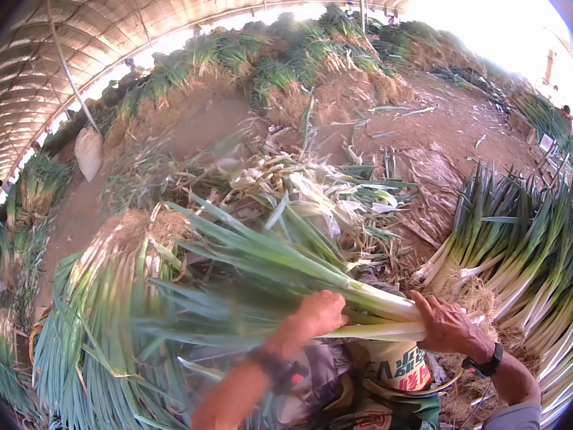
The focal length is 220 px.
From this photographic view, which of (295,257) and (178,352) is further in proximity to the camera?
(178,352)

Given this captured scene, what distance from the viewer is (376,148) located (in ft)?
4.126

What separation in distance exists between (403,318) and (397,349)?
0.289 feet

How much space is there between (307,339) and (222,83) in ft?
7.005

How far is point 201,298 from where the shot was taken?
18.50 inches

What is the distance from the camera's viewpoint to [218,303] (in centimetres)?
45.5

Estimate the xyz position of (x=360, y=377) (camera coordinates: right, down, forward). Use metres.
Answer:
(0.179, 0.388, 0.402)

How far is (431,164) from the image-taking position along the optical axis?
111.0cm

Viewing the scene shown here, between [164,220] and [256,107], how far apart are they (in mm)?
1379

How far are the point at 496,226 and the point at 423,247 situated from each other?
1.230ft

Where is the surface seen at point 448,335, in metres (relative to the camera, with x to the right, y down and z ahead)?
(0.292, 0.213, 0.271)

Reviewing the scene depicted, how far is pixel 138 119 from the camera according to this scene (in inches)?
68.26

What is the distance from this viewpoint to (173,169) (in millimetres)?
1328

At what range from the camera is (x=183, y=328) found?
1.492 ft

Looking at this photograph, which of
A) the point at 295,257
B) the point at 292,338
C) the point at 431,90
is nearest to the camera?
the point at 292,338

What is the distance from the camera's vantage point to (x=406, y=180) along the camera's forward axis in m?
1.097

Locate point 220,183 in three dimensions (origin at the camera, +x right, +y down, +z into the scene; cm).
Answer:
(-36.3, -17.4, 117.3)

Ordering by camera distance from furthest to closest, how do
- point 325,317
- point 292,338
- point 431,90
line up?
1. point 431,90
2. point 325,317
3. point 292,338

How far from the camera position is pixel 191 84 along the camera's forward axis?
1706 millimetres

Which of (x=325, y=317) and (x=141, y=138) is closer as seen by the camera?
(x=325, y=317)

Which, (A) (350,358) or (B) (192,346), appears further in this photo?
(B) (192,346)

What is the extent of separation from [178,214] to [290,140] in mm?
968

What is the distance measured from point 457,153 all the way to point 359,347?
1.393 meters
